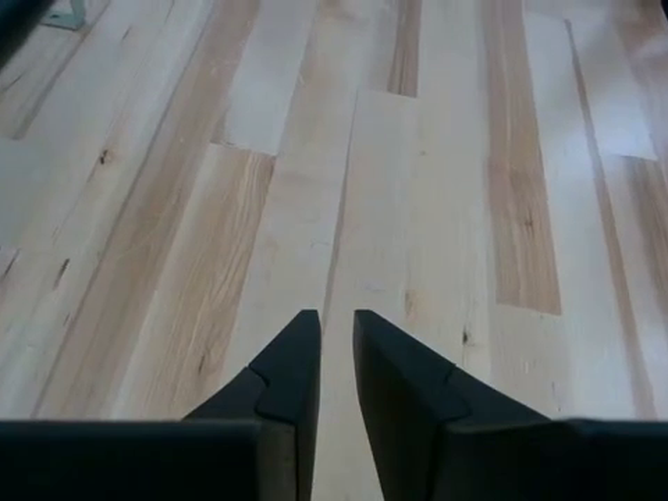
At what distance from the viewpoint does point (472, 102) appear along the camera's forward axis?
1.118 ft

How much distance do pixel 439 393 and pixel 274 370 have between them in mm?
26

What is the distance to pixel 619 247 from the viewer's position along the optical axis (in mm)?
294

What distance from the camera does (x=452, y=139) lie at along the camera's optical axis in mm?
317

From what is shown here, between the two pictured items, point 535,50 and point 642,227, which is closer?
point 642,227

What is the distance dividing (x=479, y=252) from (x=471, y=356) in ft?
0.215

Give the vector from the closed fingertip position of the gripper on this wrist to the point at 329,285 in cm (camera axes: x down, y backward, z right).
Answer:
(-0.1, -13.6, -0.4)

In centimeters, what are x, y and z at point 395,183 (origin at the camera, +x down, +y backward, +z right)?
(-4.3, -29.0, 3.8)

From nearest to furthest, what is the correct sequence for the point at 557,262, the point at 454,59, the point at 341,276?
1. the point at 341,276
2. the point at 557,262
3. the point at 454,59

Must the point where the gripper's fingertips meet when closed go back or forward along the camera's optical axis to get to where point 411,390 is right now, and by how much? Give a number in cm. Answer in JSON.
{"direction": "back", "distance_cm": 4.1}

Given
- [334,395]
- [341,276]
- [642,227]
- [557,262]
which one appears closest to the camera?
[334,395]

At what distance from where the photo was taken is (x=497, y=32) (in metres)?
0.390

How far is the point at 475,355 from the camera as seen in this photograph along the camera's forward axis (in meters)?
0.240

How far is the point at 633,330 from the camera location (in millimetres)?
264

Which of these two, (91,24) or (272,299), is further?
(91,24)

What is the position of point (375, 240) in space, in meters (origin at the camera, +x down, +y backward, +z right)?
(-0.006, -0.266, 0.023)

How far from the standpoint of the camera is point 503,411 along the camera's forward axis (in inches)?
2.45

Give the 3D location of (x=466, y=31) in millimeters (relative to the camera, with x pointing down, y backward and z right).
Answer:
(-182, -384, 110)

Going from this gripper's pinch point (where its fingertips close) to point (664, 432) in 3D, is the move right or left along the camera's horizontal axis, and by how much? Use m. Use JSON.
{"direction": "right", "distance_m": 0.025}

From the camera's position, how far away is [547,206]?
11.85 inches

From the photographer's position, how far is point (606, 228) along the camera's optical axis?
30.0 cm

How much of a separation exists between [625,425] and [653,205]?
341 millimetres

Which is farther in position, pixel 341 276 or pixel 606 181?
pixel 606 181

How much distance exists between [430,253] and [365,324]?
0.177 metres

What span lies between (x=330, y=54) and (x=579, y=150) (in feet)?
0.633

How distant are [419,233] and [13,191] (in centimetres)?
23.6

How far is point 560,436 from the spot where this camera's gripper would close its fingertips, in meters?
0.074
